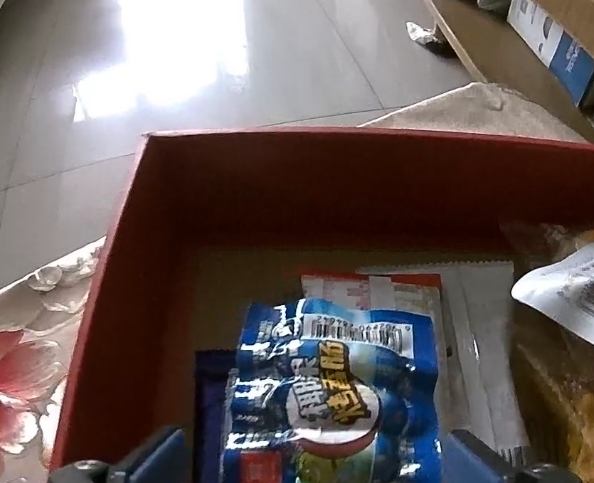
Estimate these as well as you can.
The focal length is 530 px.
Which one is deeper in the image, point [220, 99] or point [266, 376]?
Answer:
point [220, 99]
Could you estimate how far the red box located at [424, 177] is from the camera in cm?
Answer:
22.5 centimetres
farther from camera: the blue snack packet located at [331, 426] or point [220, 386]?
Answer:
point [220, 386]
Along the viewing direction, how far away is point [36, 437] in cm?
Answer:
20.4 centimetres
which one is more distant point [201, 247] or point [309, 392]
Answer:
point [201, 247]
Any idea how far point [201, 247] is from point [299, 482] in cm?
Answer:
13.9 centimetres
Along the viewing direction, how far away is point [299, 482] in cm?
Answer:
14.3 centimetres
